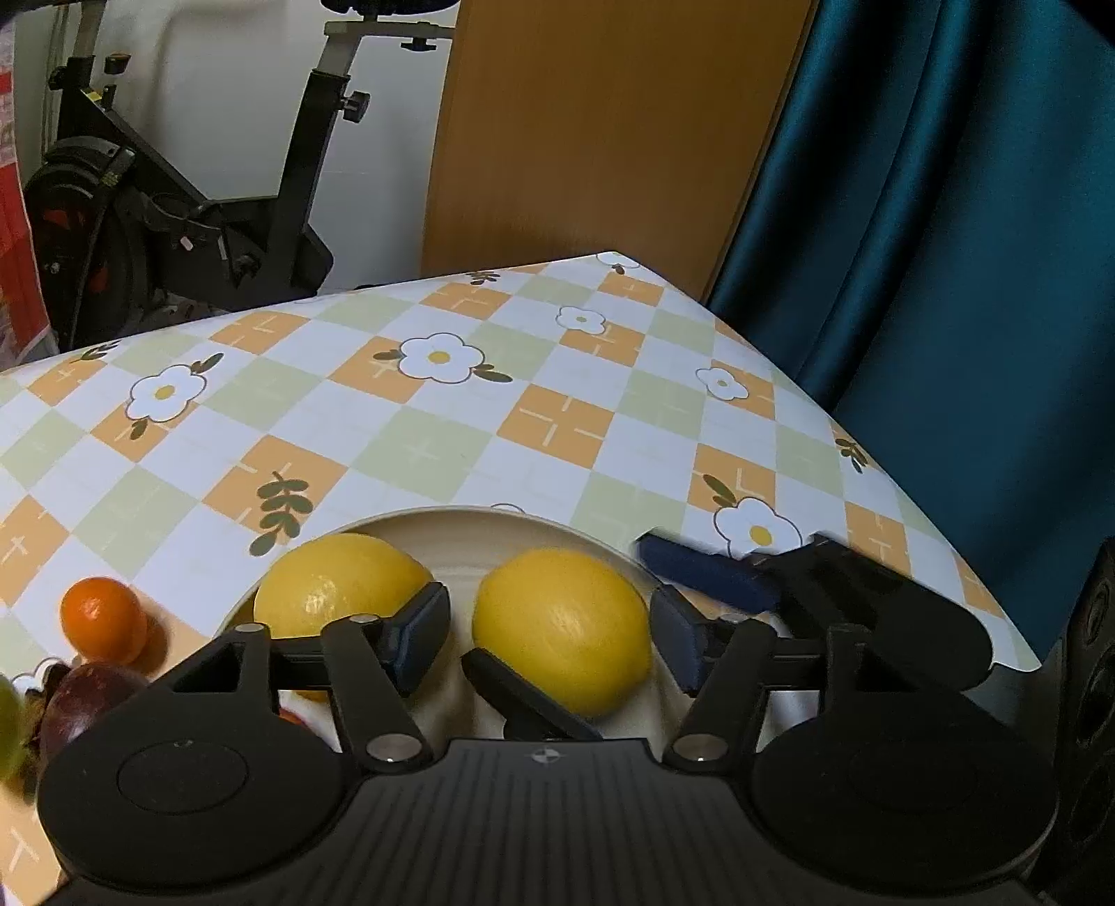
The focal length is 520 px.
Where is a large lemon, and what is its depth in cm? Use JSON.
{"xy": [559, 615], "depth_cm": 15.0}
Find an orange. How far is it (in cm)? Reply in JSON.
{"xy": [113, 631], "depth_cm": 13.5}
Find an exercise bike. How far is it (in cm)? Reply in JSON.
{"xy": [226, 249], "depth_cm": 69.7}
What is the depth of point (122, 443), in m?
0.222
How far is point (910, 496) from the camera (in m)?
0.371
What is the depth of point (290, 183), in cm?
69.4
